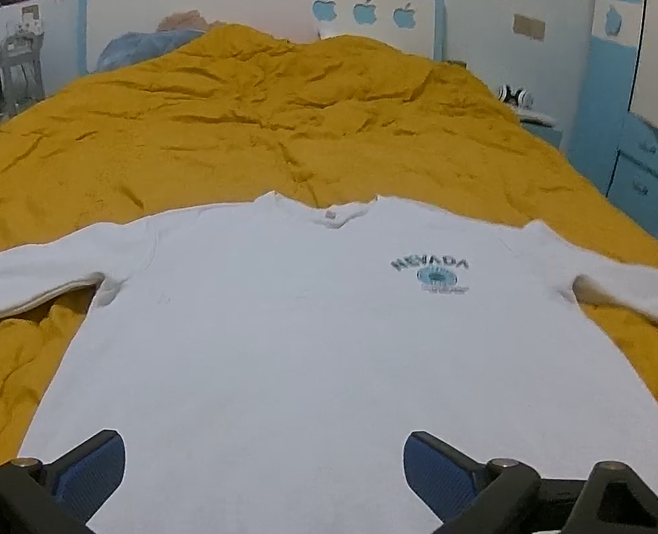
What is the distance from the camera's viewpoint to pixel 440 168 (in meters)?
0.907

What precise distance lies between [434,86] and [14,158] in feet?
4.117

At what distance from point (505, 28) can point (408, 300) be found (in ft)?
6.596

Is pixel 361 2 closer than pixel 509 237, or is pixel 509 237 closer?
pixel 509 237

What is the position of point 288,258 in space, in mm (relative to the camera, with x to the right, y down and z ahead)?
(-46, -10, 556)

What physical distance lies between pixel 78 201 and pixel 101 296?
0.319 meters

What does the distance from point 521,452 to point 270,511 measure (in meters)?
0.178

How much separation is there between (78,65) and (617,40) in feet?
7.957

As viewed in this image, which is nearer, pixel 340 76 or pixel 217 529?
pixel 217 529

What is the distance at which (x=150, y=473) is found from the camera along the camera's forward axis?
0.844 ft

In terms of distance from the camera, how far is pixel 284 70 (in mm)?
1505

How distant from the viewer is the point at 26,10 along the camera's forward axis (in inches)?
68.39

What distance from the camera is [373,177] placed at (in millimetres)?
830

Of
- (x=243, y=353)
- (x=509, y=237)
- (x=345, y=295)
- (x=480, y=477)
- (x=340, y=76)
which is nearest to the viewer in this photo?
(x=480, y=477)

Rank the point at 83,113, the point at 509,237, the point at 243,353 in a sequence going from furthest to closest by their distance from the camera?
the point at 83,113 > the point at 509,237 > the point at 243,353

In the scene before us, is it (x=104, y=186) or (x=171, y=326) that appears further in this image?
(x=104, y=186)

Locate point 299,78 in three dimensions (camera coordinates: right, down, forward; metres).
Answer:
(-0.080, -0.605, 1.492)

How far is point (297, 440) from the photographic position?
302 mm

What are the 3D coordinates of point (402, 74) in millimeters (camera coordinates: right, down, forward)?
(255, -633, 1522)

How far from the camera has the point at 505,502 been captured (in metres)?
0.081

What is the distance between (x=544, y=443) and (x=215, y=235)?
1.433 ft

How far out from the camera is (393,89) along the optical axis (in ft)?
4.826

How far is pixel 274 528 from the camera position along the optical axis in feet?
0.775
